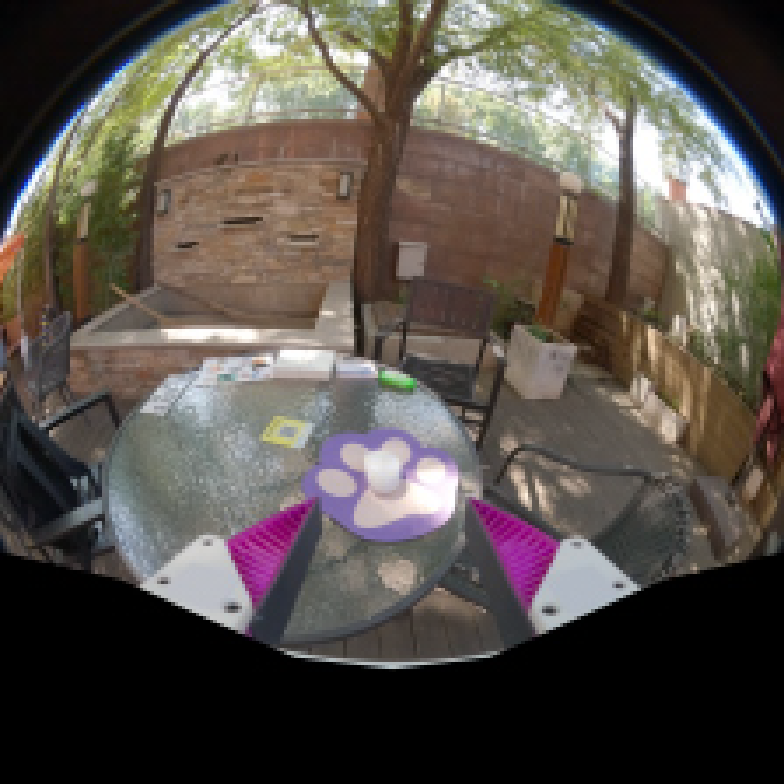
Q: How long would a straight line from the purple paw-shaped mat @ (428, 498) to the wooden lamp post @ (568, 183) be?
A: approx 117.8 inches
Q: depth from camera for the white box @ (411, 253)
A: Somewhere near 128.1 inches.
